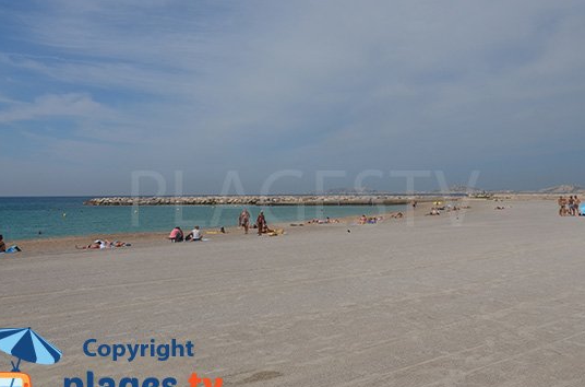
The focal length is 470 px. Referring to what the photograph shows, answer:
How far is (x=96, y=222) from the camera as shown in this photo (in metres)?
44.3

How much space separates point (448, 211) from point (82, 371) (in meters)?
42.9

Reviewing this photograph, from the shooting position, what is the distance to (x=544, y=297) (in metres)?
7.22

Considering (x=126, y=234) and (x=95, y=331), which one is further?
(x=126, y=234)

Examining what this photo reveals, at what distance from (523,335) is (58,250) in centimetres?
1567

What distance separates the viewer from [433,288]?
8.12m

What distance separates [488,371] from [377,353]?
43.3 inches

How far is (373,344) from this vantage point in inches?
205

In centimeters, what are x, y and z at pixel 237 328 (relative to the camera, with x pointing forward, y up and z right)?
(595, -170, -69)

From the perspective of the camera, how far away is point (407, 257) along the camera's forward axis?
1201 centimetres

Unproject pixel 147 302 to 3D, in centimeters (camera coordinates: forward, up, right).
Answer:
(755, -173, -230)

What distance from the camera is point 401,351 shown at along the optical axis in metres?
4.98

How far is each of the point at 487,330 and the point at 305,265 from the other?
19.5 ft

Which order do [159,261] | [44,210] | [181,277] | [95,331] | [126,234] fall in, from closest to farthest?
[95,331]
[181,277]
[159,261]
[126,234]
[44,210]

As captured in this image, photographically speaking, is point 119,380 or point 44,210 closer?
point 119,380

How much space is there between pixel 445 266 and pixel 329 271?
2.65 m

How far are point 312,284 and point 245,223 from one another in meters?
16.2

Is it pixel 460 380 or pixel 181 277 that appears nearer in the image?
pixel 460 380

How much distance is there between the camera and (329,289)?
8291mm

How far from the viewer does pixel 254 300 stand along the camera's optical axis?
753cm

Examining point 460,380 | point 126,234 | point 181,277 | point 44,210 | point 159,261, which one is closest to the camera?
point 460,380

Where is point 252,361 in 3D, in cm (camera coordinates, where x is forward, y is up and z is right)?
(477, -170, -40)

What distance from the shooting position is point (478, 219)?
29959mm
